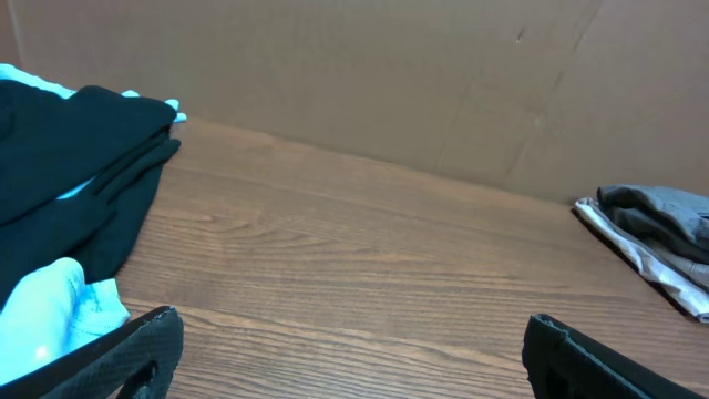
Figure out whether the black cloth located at (92,134) lies left or right of the hand.
Answer:
left
